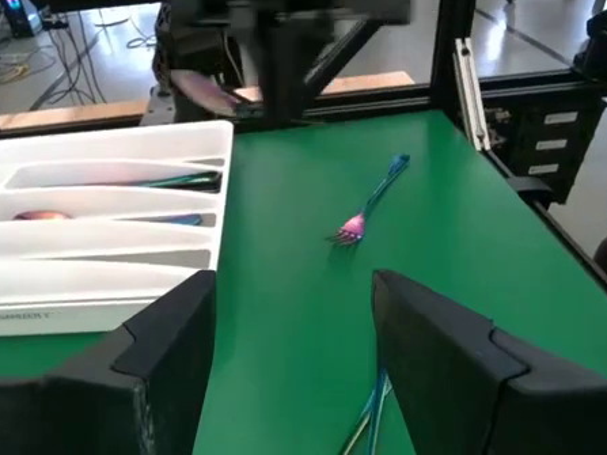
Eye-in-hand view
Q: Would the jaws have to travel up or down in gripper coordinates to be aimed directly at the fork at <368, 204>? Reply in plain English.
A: To aim directly at the fork at <368, 204>, the end effector must shift, in its own frame, down.
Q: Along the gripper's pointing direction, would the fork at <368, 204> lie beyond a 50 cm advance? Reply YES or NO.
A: NO
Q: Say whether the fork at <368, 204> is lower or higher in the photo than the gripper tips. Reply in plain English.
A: The fork at <368, 204> is higher in the photo.
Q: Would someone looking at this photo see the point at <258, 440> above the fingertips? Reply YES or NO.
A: NO.
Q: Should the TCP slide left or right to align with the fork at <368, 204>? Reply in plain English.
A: From the hand's current position, the fork at <368, 204> is to the right.
